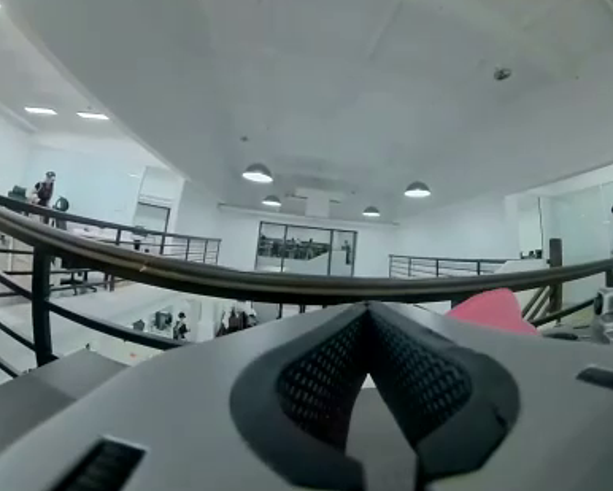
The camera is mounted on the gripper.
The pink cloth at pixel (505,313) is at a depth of 0.17 meters.
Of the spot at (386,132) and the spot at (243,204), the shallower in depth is the spot at (386,132).
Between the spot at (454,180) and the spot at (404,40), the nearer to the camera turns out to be the spot at (404,40).
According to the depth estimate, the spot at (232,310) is 7.53 meters from the camera.
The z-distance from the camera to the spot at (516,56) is 1.57 meters.
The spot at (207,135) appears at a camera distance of 4.36 meters.
